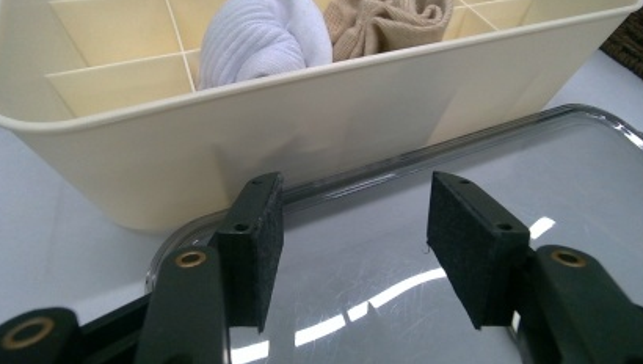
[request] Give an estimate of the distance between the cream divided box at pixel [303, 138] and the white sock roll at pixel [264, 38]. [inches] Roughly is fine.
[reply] 2 in
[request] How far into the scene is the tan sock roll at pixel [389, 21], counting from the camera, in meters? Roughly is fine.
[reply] 0.14 m
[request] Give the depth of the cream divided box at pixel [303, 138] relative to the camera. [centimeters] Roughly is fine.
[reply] 14 cm
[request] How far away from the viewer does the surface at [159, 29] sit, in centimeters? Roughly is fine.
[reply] 20 cm
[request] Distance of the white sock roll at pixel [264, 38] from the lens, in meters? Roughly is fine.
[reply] 0.15 m
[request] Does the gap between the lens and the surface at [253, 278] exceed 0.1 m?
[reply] no
